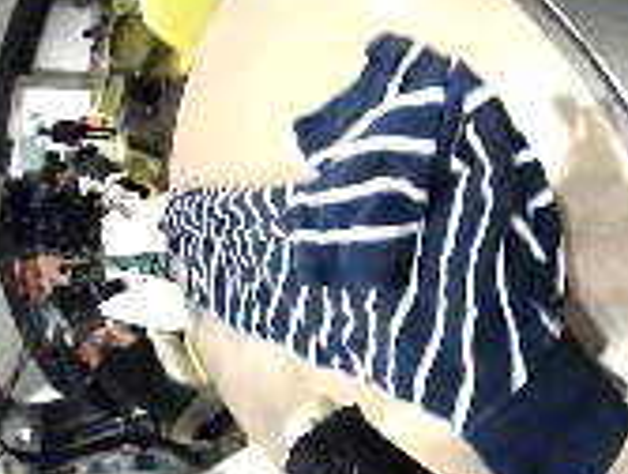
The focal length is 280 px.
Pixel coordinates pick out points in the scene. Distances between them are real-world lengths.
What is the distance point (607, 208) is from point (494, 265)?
83mm

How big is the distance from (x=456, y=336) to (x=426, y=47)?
0.198 meters

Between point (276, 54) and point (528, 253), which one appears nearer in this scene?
point (528, 253)

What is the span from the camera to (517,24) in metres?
0.127

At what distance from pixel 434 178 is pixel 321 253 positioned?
9.2 cm

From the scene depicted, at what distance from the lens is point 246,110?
0.349 m

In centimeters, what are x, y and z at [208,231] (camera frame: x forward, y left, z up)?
(41.1, 15.3, 0.7)

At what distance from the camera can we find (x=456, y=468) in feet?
0.636

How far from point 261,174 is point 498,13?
0.285 m

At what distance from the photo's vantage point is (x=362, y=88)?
0.692 ft

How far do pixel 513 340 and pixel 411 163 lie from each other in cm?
11.0

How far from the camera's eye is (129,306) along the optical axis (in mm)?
991

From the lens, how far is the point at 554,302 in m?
0.115

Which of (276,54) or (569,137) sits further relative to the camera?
(276,54)

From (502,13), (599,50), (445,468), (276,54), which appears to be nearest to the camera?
(599,50)

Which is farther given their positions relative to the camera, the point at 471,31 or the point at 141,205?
the point at 141,205

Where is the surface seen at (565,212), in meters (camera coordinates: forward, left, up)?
(0.127, -0.149, 0.012)

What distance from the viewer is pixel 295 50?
0.279 meters

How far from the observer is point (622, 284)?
10.5cm

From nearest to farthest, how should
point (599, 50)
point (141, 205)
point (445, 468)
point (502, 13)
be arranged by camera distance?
point (599, 50) → point (502, 13) → point (445, 468) → point (141, 205)

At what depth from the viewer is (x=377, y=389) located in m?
0.246

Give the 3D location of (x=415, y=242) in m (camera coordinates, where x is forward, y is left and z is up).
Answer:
(0.178, -0.066, -0.004)

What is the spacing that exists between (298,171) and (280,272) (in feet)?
0.343
